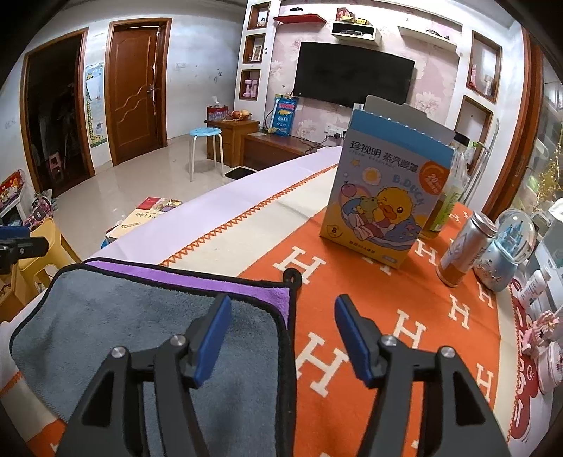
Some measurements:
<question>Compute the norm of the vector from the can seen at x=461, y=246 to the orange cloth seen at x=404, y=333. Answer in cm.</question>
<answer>~15.3 centimeters</answer>
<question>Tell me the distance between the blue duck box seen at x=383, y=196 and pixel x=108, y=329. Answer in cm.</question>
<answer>I get 32.0 centimeters.</answer>
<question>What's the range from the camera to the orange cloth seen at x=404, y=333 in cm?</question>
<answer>That's 19.2 centimeters.</answer>
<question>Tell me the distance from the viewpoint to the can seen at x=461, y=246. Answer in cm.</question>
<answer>The camera is 22.3 centimeters from the can seen at x=461, y=246.</answer>
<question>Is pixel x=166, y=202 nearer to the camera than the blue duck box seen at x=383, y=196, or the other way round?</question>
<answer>Pretty sure it's the blue duck box seen at x=383, y=196.</answer>
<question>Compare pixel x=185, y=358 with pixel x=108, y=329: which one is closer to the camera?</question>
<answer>Pixel x=185, y=358 is closer to the camera.</answer>
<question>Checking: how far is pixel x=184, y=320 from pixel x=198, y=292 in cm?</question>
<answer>Looks like 3.2 centimeters.</answer>
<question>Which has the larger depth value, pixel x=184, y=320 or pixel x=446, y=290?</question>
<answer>I'd go with pixel x=446, y=290.</answer>
